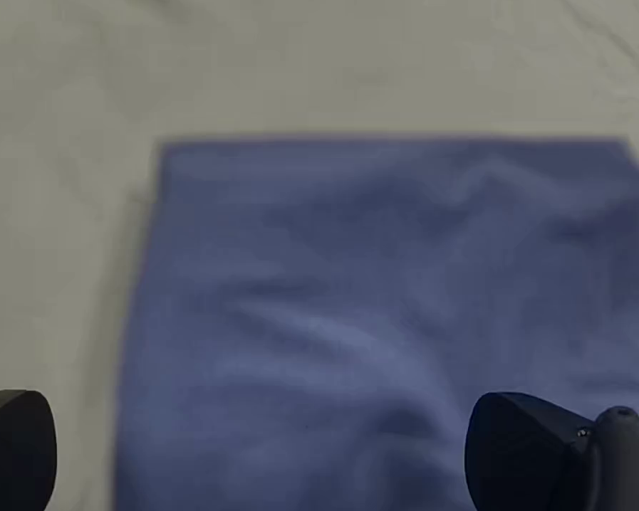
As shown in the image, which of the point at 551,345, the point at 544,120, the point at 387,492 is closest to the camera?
the point at 387,492

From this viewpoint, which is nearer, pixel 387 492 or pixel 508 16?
pixel 387 492

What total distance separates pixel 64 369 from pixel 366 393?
139mm

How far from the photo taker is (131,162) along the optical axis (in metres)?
0.181

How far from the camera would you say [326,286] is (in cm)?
18.8

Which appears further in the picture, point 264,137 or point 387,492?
point 264,137

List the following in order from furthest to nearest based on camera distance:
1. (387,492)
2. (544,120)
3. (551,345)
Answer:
(544,120) > (551,345) > (387,492)

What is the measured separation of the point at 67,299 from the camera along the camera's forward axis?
0.530ft

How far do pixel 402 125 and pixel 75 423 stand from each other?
227 millimetres

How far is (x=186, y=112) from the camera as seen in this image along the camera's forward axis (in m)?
0.194

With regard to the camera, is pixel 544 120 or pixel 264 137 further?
pixel 544 120

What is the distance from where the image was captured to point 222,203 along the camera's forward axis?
0.186m

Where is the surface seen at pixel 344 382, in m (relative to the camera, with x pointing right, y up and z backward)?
(0.012, -0.058, -0.180)

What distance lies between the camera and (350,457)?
173 millimetres

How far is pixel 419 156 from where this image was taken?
209mm

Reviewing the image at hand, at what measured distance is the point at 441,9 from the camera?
254 millimetres

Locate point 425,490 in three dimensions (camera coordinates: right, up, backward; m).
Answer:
(0.053, -0.112, -0.170)

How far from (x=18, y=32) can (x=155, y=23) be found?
105mm

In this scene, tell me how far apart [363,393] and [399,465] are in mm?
39

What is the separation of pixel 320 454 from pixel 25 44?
29.9cm

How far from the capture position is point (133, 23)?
0.208m

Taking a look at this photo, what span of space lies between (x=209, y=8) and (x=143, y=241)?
0.160m

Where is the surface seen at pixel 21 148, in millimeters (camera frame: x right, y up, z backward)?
(-160, 54, -171)
